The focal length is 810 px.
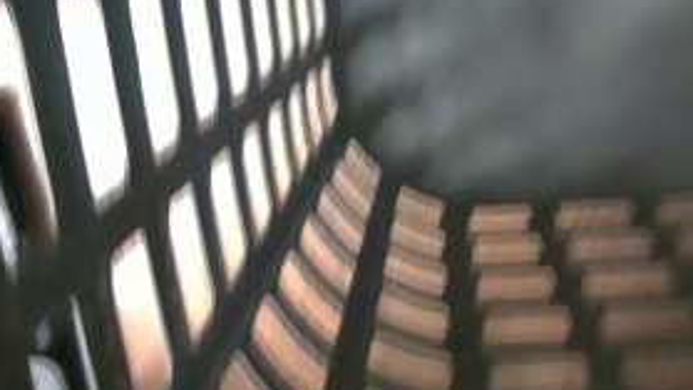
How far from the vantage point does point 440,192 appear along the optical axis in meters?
0.310

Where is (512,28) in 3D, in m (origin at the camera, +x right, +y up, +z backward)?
(0.061, 0.061, -0.290)

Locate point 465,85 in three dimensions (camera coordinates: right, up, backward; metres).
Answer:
(0.045, 0.041, -0.299)

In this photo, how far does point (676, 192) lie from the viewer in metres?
0.293

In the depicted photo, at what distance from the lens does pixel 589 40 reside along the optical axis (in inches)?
11.30

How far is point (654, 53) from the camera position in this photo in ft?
0.934

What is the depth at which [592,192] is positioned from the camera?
0.301 m

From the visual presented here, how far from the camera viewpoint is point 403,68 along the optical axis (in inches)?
11.81

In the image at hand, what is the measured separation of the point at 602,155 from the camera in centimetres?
30.0

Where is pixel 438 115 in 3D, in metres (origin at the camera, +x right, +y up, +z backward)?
(0.035, 0.030, -0.304)

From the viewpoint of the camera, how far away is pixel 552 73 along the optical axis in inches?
11.54

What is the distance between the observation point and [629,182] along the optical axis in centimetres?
30.1
